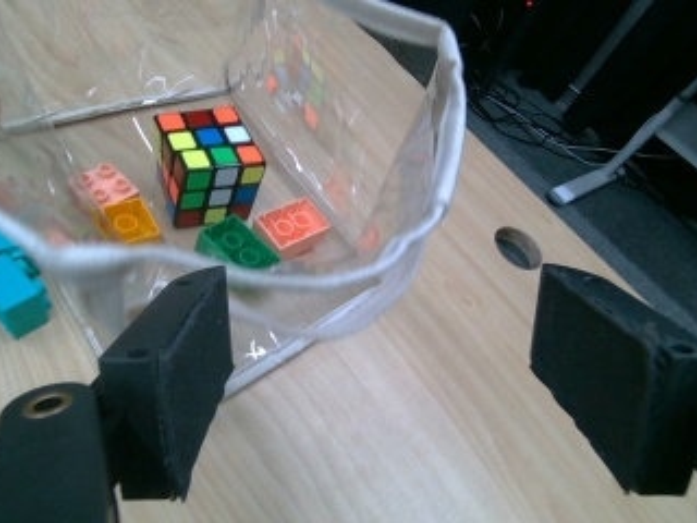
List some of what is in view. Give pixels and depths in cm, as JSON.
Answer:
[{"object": "cube", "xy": [210, 164], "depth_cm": 29.2}]

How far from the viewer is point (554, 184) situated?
172.9 cm

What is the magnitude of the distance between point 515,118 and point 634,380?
2.03 meters

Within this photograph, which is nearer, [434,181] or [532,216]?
[434,181]

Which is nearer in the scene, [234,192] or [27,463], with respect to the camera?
[27,463]

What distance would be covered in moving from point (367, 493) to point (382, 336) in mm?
103

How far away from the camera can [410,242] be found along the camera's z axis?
14.5cm

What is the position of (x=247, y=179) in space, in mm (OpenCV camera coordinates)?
(-68, -55, 316)

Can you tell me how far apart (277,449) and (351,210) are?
20.1cm

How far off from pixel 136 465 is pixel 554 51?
2.31 metres

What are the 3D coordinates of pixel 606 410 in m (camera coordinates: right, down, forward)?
(0.041, 0.024, 0.075)

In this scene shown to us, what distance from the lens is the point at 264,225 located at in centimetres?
32.7

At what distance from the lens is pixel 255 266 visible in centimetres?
30.6

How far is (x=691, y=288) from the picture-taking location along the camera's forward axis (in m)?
1.64

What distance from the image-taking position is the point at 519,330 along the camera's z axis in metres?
0.38

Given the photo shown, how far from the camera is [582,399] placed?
81 mm

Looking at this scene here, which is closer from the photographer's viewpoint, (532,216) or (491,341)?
(491,341)

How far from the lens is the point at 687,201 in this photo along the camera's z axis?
6.185 feet
